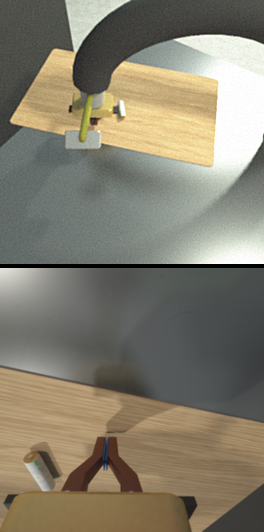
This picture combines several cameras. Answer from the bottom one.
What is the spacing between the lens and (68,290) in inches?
3.67

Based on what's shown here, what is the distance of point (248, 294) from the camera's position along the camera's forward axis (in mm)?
105

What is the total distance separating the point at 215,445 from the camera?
0.177 meters

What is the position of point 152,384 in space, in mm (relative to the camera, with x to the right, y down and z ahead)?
(15, -12, 132)

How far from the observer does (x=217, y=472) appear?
205 millimetres

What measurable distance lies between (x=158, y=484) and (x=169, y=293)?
0.643 feet

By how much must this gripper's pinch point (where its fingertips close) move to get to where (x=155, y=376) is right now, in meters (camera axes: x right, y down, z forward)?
(0.039, -0.054, -0.019)

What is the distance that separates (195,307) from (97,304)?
0.059 m

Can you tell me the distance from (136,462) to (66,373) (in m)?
0.117

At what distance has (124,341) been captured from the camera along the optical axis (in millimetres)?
112

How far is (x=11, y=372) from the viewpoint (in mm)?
114

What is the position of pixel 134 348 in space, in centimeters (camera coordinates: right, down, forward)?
(0.1, -3.4, 11.6)

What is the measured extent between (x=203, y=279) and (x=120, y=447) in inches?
5.57

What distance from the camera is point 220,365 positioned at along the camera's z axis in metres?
0.129

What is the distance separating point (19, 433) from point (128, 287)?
0.143 metres

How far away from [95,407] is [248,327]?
0.388 ft

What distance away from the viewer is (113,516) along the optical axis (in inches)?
3.05

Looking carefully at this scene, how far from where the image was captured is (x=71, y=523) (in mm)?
73

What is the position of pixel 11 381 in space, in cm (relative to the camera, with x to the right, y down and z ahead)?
(-8.8, -1.3, 11.8)
